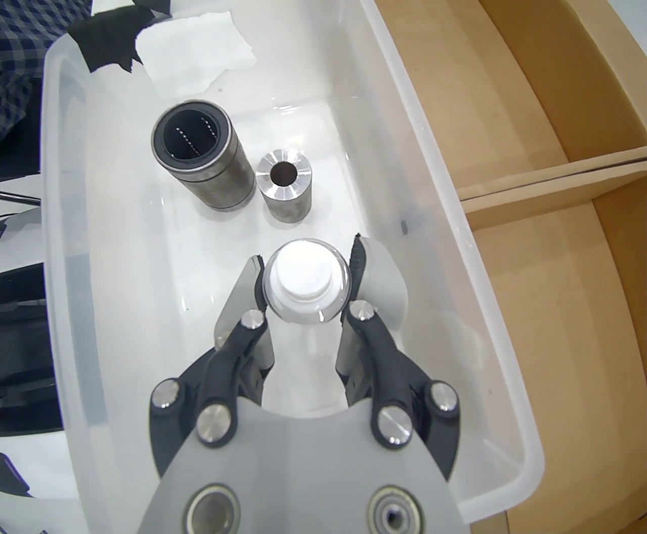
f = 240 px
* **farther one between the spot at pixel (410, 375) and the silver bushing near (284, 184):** silver bushing near (284, 184)
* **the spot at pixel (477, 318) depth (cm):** 10.7
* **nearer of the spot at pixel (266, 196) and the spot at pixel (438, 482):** spot at pixel (438, 482)
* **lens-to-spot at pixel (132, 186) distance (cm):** 20.5
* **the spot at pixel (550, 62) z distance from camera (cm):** 20.3
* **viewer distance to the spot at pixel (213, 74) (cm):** 17.7
